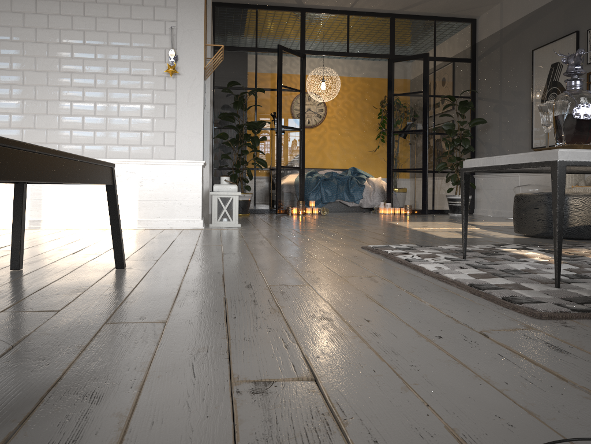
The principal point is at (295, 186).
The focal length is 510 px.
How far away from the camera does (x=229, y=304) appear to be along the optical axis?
1.58 metres

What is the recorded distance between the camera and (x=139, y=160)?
172 inches

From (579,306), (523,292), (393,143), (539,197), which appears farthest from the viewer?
(393,143)

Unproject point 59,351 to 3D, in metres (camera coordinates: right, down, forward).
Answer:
(-0.51, 0.36, 1.11)

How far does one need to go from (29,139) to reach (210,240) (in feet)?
6.39

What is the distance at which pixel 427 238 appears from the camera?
149 inches

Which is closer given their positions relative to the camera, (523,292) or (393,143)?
(523,292)

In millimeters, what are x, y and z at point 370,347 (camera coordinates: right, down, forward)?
(171, 363, 1156)

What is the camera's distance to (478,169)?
2347mm

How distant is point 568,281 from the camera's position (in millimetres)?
1933

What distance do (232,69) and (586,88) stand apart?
4456 millimetres

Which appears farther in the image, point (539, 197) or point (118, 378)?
point (539, 197)

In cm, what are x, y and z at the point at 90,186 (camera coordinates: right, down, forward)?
(-174, -1, 434)

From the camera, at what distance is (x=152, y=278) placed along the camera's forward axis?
2009mm

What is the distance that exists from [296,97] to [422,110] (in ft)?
5.97

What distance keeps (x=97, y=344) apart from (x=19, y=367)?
0.18 meters

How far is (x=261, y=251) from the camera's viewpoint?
2.91 m

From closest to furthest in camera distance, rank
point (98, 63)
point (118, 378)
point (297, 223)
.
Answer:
point (118, 378) < point (98, 63) < point (297, 223)

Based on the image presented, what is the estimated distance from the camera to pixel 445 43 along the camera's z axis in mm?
7780

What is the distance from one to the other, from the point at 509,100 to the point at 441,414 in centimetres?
685

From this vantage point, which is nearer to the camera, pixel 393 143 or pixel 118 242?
pixel 118 242

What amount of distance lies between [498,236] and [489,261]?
1.73 meters

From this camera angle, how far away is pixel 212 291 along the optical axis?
177cm
